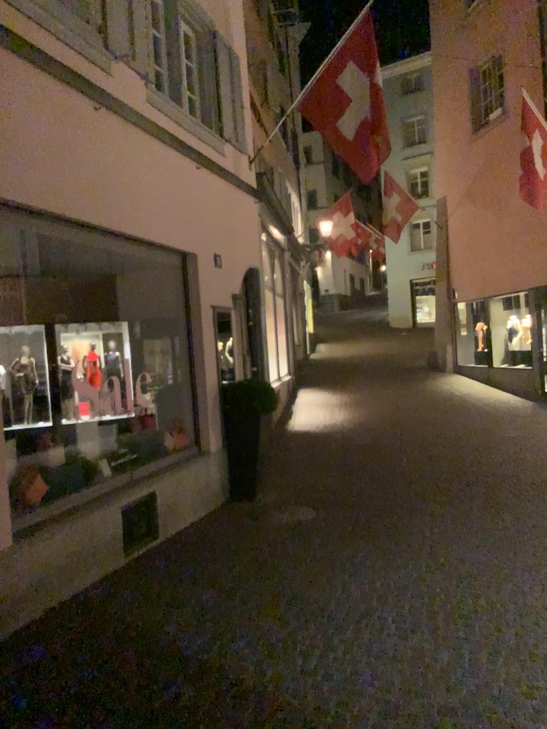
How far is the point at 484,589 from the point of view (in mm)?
4430

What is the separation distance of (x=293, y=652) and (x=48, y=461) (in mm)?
2297

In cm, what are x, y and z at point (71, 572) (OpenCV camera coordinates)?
(-139, 149, 423)

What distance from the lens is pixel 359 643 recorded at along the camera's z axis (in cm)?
358

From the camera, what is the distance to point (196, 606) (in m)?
4.02

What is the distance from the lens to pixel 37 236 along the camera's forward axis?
14.4 feet

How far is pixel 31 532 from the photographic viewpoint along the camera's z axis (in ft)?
12.8

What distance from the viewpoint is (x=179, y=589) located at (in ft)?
14.0

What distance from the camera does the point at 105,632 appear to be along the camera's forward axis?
3.64 meters

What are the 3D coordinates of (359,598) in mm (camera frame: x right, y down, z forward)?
(596, 1662, 4203)

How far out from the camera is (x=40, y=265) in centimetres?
468

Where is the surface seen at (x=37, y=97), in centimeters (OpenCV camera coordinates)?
(-158, -175, 411)

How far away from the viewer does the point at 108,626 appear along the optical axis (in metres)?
3.71

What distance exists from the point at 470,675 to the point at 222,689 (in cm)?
134
